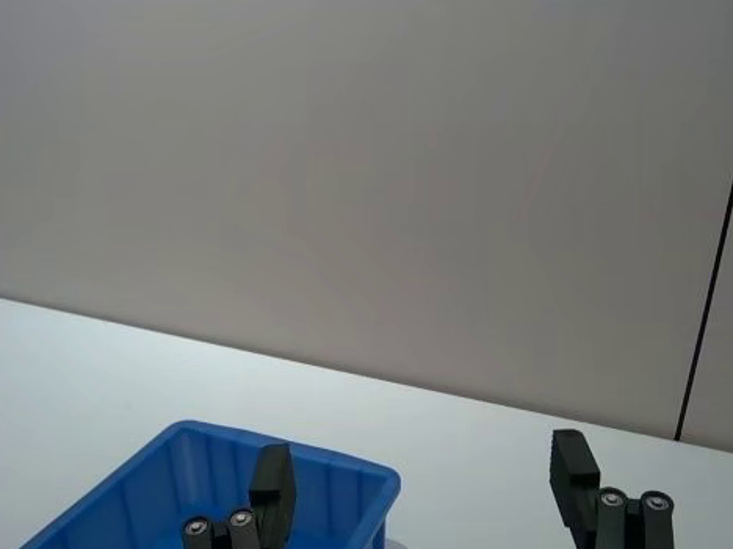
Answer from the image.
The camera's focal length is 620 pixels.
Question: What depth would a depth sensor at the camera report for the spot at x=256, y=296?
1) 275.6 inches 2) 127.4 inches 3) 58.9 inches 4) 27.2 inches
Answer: 4

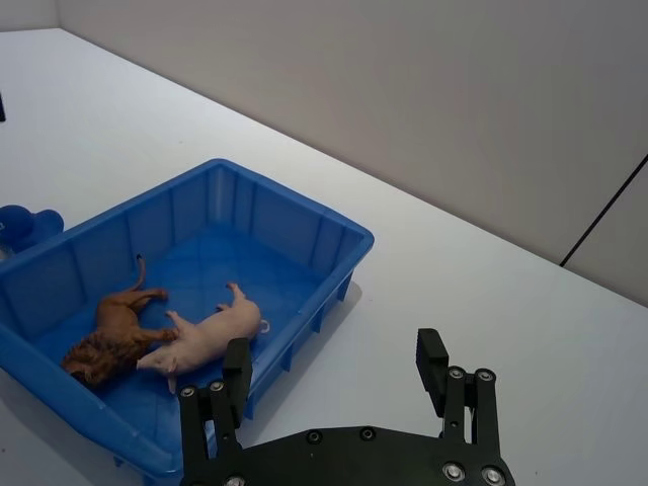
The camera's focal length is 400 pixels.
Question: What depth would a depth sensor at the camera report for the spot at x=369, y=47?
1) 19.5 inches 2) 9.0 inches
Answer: 1

